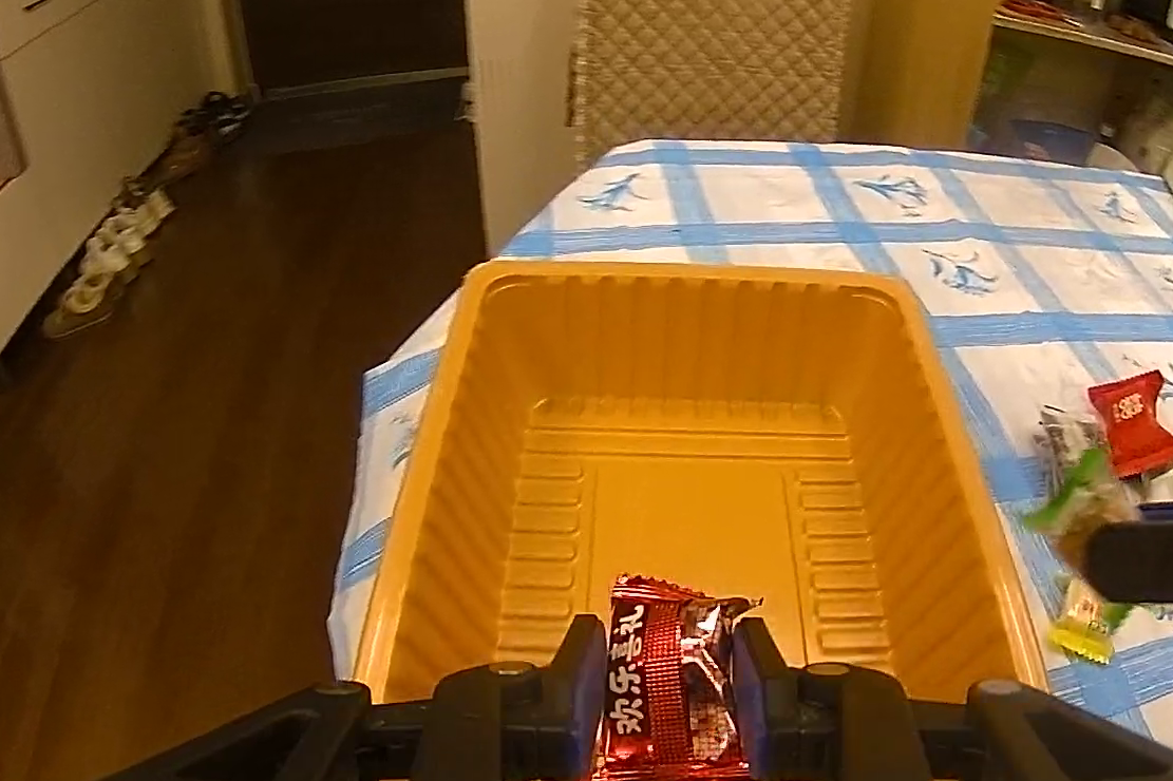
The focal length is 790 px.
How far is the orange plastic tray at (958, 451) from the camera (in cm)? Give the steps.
True span ≈ 21.4 cm
Edges: (402, 481), (981, 481)
Span in the image = 981 - 402 = 579 px
Depth = focal length * true span / span in the image = 790 * 21.4 / 579 = 29.2 cm
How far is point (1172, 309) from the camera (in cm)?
50.3
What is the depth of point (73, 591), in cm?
110.3
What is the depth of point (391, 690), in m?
0.218
